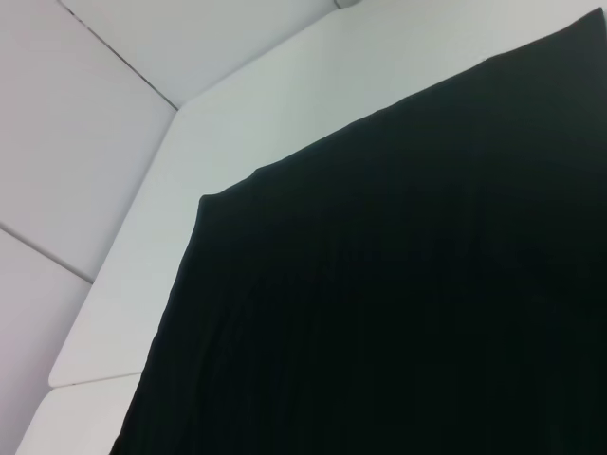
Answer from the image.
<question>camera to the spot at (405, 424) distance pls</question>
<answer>39.0 cm</answer>
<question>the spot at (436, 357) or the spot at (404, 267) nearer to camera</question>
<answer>the spot at (436, 357)</answer>
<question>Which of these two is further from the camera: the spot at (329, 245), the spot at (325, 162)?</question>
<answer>the spot at (325, 162)</answer>
